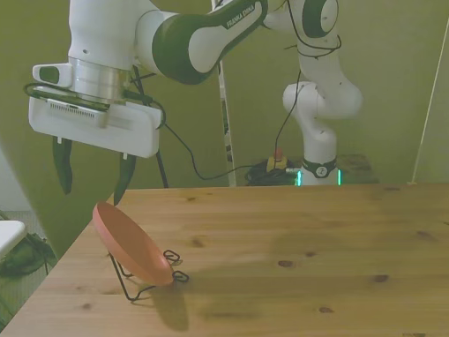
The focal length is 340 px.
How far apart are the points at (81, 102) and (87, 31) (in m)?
0.101
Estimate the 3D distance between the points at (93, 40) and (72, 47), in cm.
3.4
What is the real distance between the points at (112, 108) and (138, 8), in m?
0.153
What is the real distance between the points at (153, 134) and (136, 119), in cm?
3.4
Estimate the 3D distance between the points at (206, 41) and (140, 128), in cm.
16.5
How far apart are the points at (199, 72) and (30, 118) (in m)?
0.278
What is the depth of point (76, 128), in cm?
54.3
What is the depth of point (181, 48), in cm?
48.7
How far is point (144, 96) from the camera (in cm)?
53.5
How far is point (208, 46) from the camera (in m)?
0.510
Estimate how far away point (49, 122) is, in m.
0.542
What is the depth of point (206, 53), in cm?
51.1
